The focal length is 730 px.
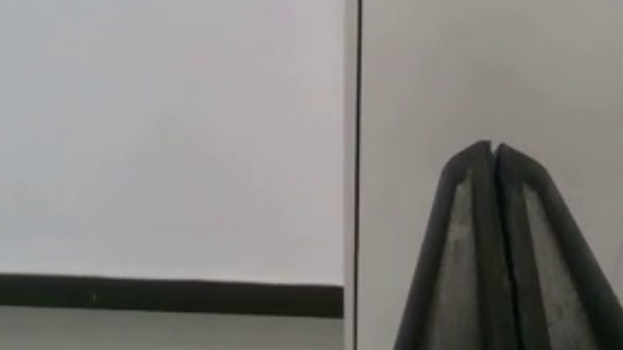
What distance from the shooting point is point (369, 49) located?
1.634 feet

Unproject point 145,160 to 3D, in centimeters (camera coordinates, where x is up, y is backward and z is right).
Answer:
(1.7, -95.5, -20.2)

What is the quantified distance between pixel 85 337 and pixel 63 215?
7.57 inches

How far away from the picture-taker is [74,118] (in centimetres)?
92.5

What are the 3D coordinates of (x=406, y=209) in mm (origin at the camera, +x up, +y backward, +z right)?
(-28, -593, 78)

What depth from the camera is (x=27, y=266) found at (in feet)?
3.617

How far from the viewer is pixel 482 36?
487mm

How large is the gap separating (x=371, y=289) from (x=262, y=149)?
316 mm

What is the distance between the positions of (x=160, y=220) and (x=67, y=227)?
0.127 metres

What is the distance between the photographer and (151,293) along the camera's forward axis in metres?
1.102

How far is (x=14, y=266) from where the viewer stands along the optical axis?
1105mm

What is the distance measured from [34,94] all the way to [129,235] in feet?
0.772

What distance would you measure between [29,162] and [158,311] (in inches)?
11.35

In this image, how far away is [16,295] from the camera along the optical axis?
1130mm

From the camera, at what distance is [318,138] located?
905mm

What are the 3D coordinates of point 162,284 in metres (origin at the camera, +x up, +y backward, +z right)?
(-0.158, -1.091, -0.208)

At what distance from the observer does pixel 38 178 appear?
3.254ft

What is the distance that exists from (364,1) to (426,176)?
6.12 inches
